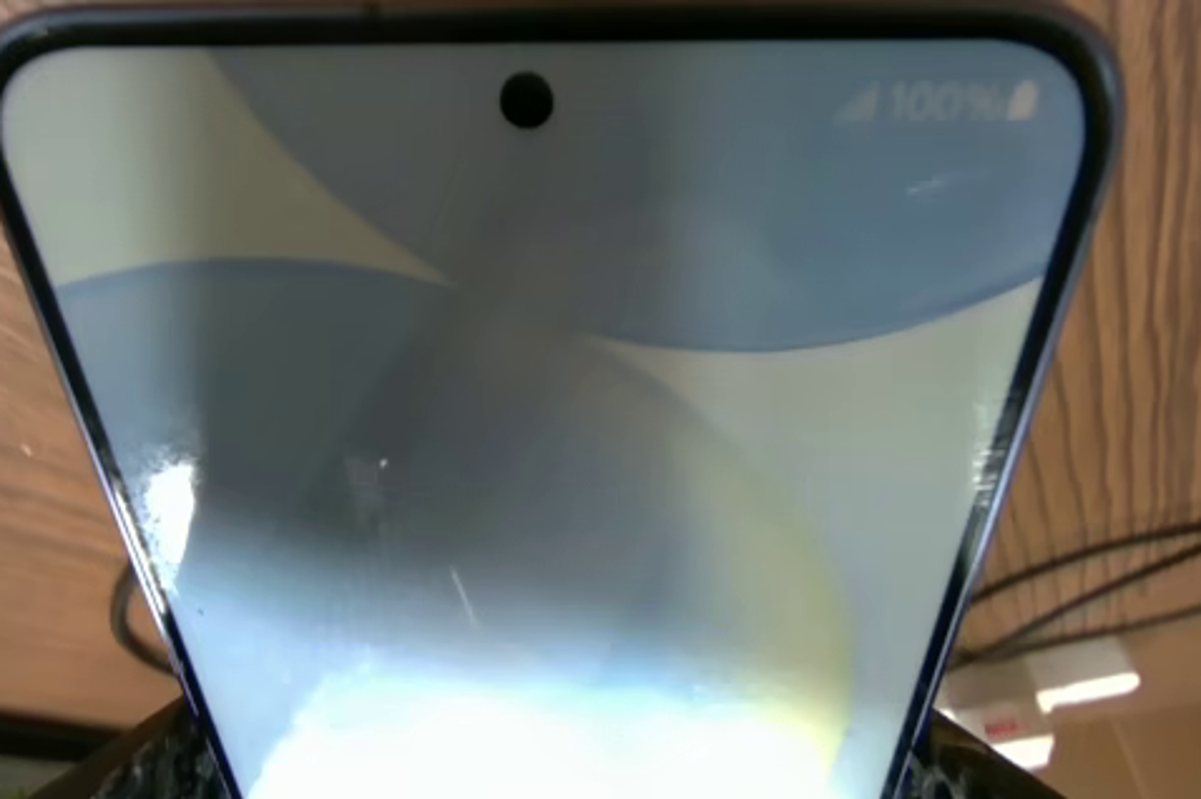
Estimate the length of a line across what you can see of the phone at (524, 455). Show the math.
Real span ≈ 7.5 cm
Edges: (96, 458), (1010, 452)
Span in the image = √((1010 - 96)² + (458 - 452)²) = 914 px
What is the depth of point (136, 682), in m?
0.34
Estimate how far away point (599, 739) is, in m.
0.08
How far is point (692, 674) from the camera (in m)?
0.08
